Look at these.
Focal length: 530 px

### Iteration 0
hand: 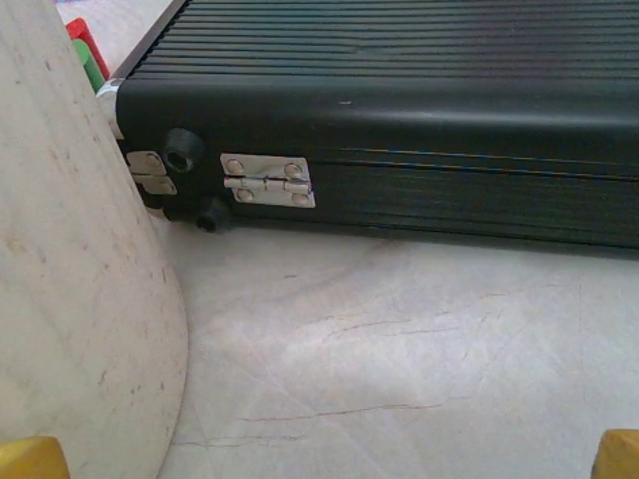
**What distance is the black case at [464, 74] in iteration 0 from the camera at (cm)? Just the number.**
16.6

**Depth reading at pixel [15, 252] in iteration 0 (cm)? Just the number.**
9.8


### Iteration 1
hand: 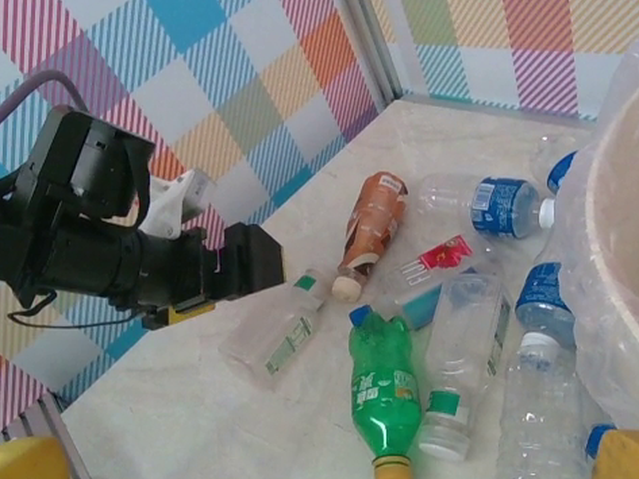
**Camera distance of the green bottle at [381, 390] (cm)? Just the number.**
45.5


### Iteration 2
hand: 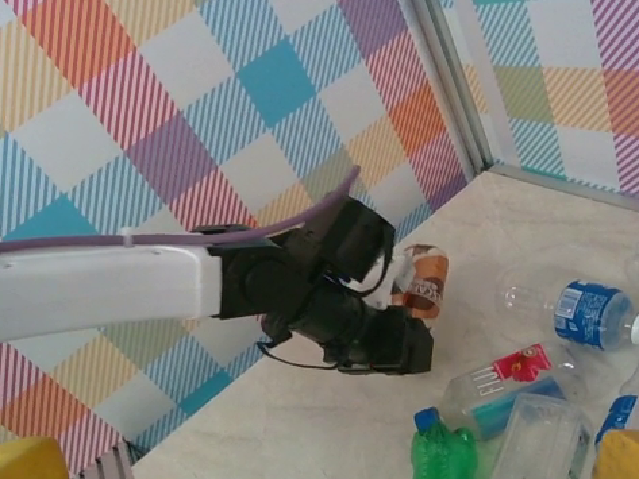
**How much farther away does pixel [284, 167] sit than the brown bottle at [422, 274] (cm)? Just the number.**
20.0

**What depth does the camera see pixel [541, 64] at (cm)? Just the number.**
69.0

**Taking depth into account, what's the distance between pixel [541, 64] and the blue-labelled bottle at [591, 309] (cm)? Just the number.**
34.9


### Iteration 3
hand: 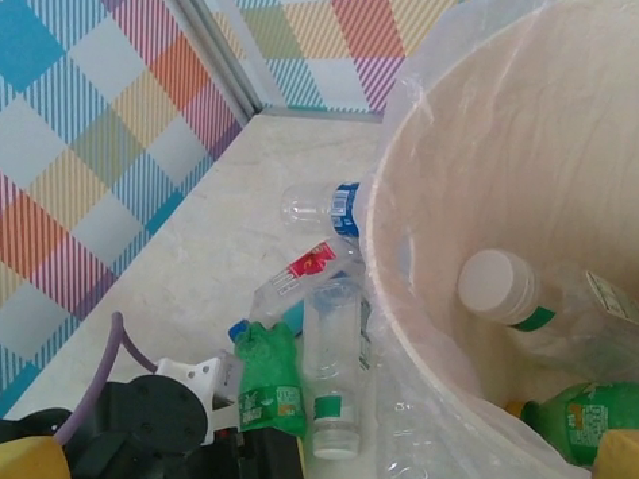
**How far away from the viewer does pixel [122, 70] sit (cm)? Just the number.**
78.5

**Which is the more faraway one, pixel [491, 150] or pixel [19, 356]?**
pixel [19, 356]

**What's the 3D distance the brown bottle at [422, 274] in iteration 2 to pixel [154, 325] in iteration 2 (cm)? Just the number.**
39.5

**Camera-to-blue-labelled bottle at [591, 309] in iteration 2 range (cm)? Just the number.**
50.4

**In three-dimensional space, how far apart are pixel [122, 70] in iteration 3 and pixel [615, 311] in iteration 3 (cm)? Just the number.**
71.7

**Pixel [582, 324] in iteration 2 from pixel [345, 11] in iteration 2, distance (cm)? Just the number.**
50.8

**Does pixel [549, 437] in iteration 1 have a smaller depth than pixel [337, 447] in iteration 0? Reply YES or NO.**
NO

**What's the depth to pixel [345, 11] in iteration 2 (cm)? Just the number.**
73.9

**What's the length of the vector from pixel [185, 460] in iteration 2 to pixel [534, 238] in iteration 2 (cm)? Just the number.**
54.6

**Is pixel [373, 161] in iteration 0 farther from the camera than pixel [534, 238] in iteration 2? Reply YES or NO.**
NO

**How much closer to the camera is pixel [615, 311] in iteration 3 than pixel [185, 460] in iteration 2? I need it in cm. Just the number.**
34.0

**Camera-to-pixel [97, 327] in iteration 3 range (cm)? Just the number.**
72.1

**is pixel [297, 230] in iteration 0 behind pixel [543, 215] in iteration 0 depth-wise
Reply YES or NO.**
YES

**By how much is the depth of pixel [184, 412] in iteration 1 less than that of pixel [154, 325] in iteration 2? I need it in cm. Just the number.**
13.6

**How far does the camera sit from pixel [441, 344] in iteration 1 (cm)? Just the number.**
46.8

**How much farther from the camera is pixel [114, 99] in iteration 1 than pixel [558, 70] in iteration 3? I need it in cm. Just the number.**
39.3

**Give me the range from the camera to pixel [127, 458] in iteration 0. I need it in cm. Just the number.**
14.0

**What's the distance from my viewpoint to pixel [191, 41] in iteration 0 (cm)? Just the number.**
20.0

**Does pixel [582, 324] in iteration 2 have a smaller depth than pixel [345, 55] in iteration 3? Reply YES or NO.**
YES

